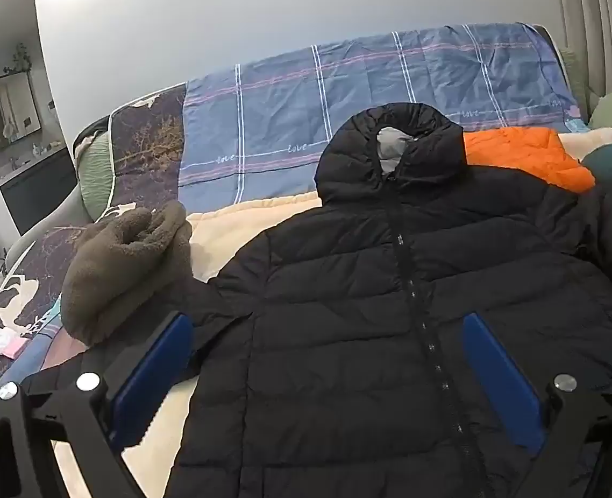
Query: quick check: point x=246, y=434 or point x=485, y=471 closer to cam?
Result: Point x=485, y=471 is in front.
Query: Which has more distance from the camera: point x=439, y=134 or point x=389, y=416?
Result: Point x=439, y=134 is further.
Query: Does the gap between the lens and point x=412, y=37 exceed 50 cm? Write 1 for yes and 0 for no.
Result: 1
Query: From the camera, how far is point x=587, y=279? Round it.
Result: Approximately 26 cm.
Query: What is the depth value of point x=182, y=231? Round it.
Result: 55 cm, roughly.
Query: What's the distance between point x=439, y=134 and point x=587, y=279? Round it.
Result: Around 27 cm, point to point.
Query: I want to know how far point x=389, y=416 is from point x=246, y=434. Round it.
Result: approx 12 cm
